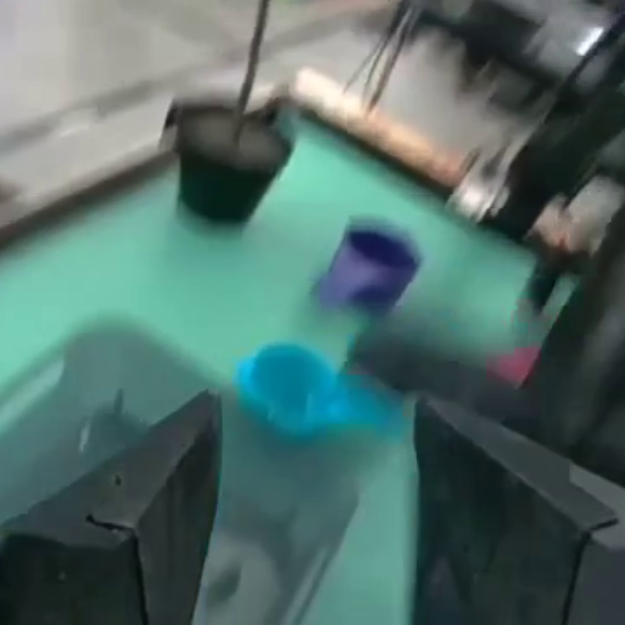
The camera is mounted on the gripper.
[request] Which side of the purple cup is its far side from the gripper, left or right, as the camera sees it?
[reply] right
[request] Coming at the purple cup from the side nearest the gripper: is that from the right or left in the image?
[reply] left
